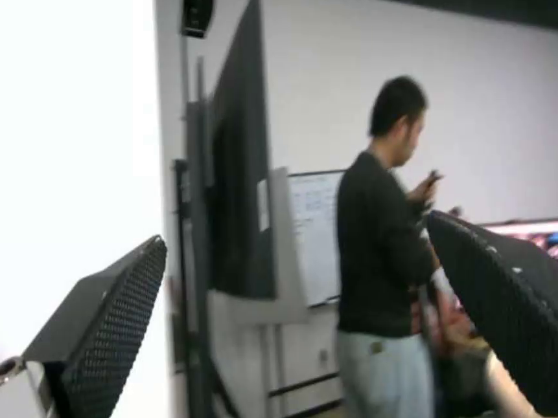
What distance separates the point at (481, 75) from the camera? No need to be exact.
12 ft.
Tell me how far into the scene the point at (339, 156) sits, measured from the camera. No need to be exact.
10 ft.
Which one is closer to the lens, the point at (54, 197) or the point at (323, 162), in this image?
The point at (54, 197).
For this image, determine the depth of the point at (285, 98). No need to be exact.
10 ft.
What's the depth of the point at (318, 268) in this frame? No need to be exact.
9 ft.
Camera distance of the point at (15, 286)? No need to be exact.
2 ft.
